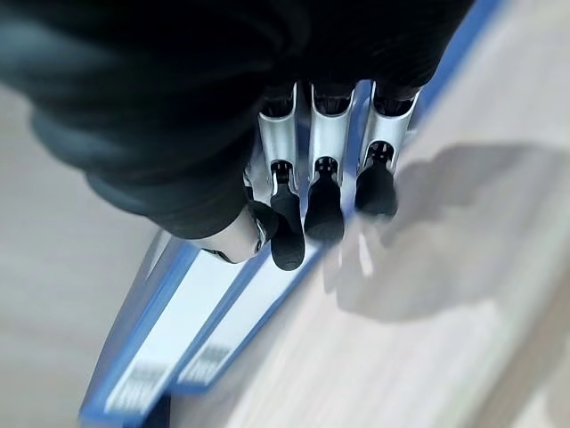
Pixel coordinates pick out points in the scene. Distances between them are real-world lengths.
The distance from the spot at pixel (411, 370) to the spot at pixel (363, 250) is 3.2 inches.
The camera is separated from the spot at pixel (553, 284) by 4.7 inches.
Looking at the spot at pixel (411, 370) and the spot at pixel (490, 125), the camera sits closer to the spot at pixel (411, 370).
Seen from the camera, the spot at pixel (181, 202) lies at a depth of 2.5 inches.
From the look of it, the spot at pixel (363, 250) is 7.9 inches from the camera.
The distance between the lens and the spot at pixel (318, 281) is 8.5 inches.
